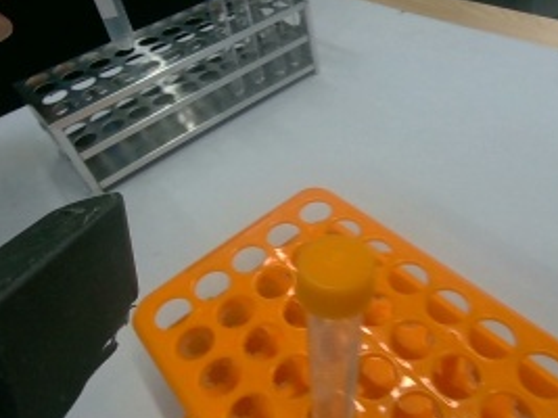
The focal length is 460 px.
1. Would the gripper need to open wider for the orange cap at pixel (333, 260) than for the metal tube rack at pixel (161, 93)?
no
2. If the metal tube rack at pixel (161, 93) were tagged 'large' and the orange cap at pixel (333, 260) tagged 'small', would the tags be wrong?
no
